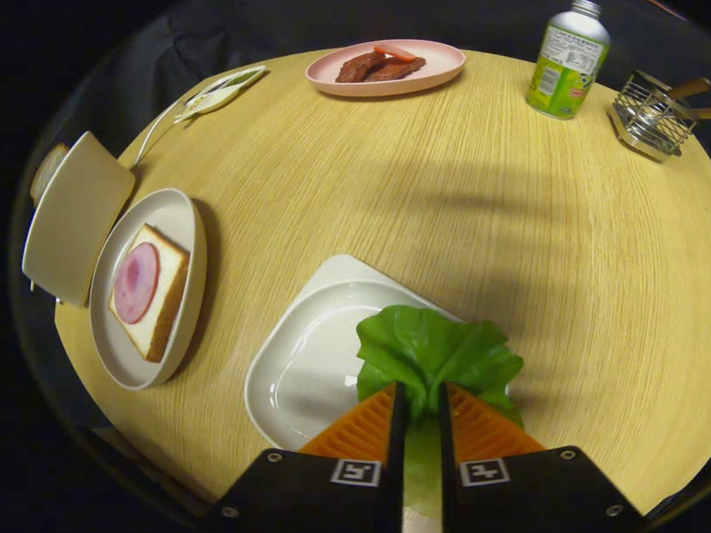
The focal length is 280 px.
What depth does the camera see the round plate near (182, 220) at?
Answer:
230 mm
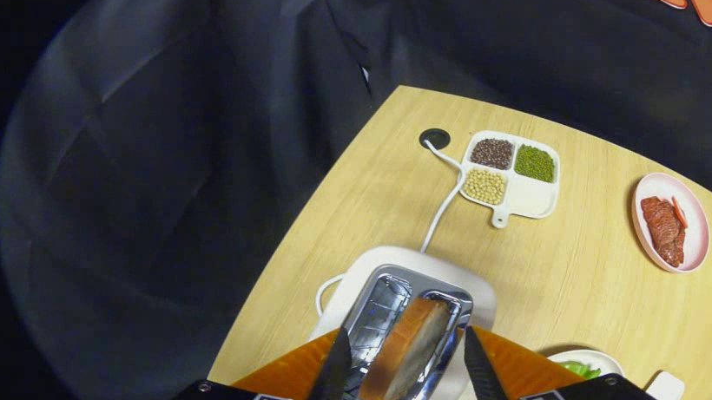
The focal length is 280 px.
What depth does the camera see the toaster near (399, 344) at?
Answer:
134 mm
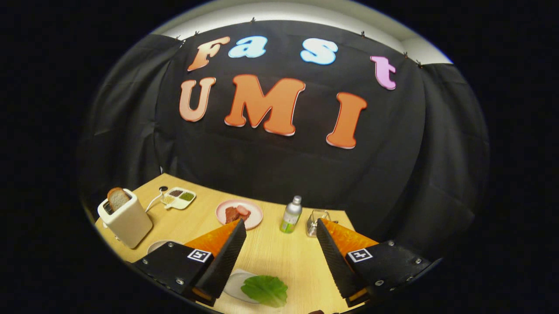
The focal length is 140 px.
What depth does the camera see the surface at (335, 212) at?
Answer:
690 mm
